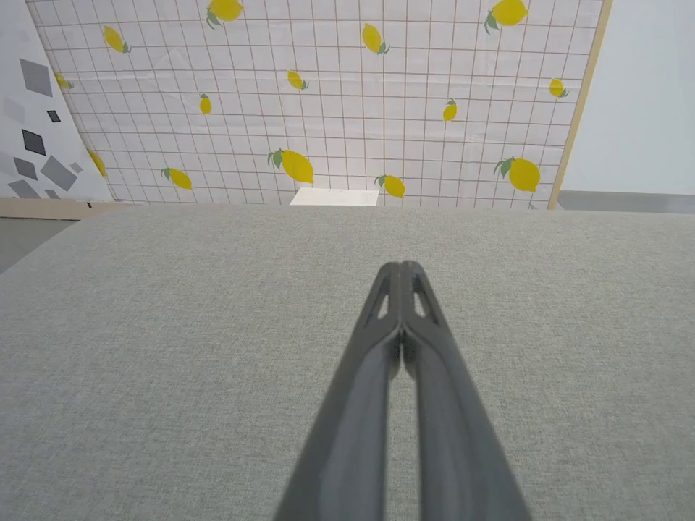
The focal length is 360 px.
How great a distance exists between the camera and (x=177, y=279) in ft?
1.093

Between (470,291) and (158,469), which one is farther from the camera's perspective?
(470,291)

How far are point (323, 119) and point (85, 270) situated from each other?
0.593 meters

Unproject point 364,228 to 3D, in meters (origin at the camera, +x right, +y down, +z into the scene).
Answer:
(0.018, -0.035, 0.380)

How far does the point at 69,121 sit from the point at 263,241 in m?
0.867

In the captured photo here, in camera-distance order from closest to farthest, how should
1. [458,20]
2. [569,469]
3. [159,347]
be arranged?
[569,469], [159,347], [458,20]

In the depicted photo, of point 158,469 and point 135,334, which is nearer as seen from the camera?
point 158,469

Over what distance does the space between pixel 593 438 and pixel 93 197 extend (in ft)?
4.073

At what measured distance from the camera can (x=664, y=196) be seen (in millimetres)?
937

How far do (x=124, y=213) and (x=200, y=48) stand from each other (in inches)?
19.50

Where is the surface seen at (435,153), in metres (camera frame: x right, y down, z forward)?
(0.205, -0.253, 0.816)

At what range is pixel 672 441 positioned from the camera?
186mm

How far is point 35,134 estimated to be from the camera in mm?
950

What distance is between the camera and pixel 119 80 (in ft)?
2.740

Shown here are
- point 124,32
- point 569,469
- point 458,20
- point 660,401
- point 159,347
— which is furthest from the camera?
point 124,32

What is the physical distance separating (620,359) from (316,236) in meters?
0.279

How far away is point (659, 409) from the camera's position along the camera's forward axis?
0.199m

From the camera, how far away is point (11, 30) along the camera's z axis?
79.3 centimetres

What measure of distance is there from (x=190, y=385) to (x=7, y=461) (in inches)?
4.07

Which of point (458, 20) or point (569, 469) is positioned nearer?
point (569, 469)

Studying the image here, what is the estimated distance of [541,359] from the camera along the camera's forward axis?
0.766 feet

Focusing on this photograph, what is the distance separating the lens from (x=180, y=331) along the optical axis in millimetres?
280

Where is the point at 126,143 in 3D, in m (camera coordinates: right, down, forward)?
(-0.552, -0.295, 0.933)
